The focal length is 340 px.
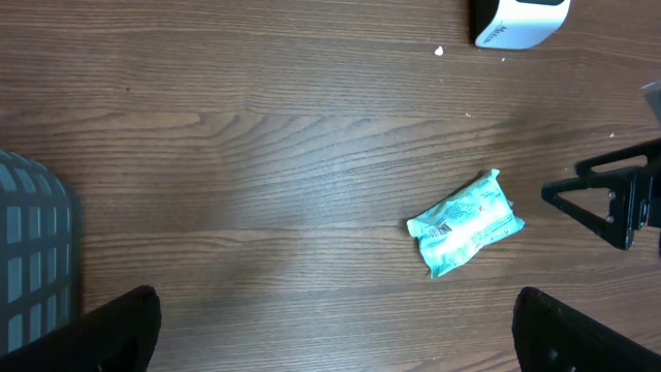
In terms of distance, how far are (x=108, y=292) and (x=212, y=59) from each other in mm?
258

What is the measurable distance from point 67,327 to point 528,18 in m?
0.456

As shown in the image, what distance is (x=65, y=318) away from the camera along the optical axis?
0.279 metres

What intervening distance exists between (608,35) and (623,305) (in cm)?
36.7

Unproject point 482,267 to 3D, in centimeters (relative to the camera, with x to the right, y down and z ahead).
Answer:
(18.3, 9.7, 40.6)

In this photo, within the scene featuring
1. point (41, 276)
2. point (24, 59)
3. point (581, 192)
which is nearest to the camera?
point (41, 276)

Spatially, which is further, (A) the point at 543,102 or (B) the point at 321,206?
(A) the point at 543,102

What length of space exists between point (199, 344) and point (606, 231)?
0.390 meters

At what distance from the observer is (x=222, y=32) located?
357 millimetres

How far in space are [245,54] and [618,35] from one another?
0.505m

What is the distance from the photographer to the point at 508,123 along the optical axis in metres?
0.421

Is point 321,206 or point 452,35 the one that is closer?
point 321,206

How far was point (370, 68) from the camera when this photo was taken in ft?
1.273

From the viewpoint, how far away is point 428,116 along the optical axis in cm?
39.9

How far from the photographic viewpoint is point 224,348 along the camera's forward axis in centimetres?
34.5

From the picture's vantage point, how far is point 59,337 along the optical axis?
6.6cm

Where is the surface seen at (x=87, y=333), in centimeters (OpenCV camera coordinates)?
(-5.1, 3.0, 6.9)

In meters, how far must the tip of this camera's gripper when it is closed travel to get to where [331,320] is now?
0.294

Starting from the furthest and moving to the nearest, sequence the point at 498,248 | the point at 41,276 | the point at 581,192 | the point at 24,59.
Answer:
the point at 581,192, the point at 498,248, the point at 24,59, the point at 41,276

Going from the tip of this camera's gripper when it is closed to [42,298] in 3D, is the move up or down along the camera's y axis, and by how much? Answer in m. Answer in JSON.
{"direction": "down", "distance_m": 0.047}

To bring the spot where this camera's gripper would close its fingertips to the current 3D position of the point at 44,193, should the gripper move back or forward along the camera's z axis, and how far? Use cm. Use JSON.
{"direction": "forward", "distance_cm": 15.6}

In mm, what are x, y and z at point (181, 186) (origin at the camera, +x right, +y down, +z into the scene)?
(-155, -1, 343)

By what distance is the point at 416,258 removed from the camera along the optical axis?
1.278ft

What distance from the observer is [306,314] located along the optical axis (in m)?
0.362

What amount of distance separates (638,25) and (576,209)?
1.202 ft

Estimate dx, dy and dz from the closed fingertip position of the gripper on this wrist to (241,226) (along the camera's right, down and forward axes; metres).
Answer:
(-0.095, 0.008, 0.257)

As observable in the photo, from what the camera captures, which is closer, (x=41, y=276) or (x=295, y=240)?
(x=41, y=276)
